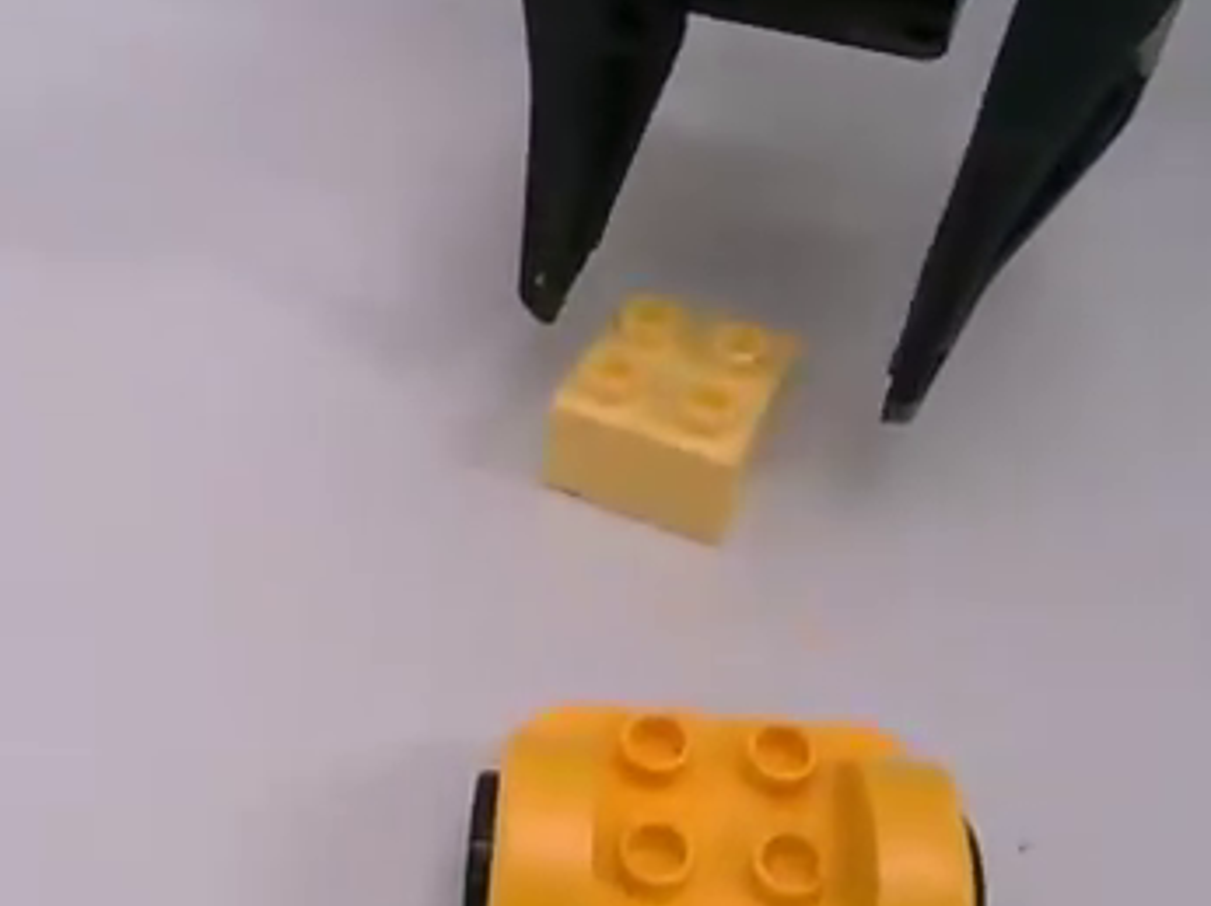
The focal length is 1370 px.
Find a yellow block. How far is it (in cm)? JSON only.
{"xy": [663, 407], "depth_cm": 22.4}
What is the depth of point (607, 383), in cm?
22.4
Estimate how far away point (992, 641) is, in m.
0.22
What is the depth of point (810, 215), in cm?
29.5
